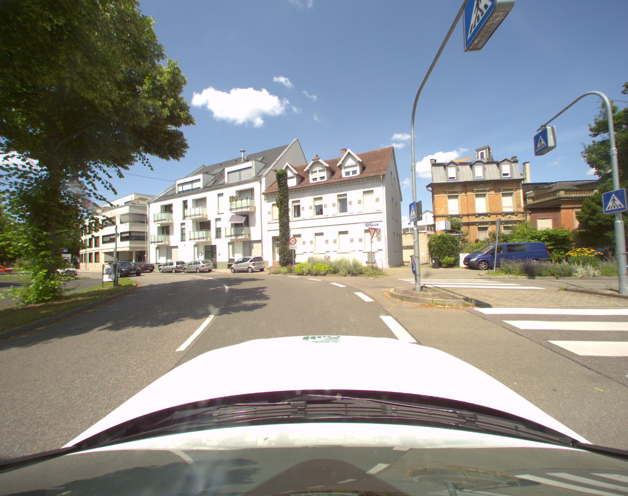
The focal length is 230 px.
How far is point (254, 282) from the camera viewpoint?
12948 mm

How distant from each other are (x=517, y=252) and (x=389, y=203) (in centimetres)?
1089

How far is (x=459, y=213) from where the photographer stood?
2301 centimetres

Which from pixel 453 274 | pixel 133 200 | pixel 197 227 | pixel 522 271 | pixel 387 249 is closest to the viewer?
pixel 522 271

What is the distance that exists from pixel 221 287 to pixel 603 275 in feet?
57.2

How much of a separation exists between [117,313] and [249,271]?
1611 cm

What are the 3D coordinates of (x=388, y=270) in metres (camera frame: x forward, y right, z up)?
(18.71, 5.55, -1.90)

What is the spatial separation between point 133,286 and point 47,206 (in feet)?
19.0

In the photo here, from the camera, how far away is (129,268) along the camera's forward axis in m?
23.6

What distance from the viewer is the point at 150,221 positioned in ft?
117

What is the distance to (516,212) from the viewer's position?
22591 mm

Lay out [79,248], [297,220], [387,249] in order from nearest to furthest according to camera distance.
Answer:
1. [79,248]
2. [387,249]
3. [297,220]

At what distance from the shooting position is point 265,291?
924 centimetres

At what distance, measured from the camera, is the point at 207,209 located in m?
30.4

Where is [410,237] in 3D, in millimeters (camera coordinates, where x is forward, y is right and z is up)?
(43854, 17098, 1659)

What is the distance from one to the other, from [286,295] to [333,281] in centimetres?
418

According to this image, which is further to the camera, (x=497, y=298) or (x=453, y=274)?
(x=453, y=274)

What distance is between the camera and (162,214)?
32901 mm

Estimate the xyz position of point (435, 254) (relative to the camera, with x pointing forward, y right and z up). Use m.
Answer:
(19.63, 9.76, -0.66)

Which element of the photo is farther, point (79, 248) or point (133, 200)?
point (133, 200)

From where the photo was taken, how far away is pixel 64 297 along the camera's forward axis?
867 centimetres

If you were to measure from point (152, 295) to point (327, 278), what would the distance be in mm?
8580

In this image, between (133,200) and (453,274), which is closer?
(453,274)
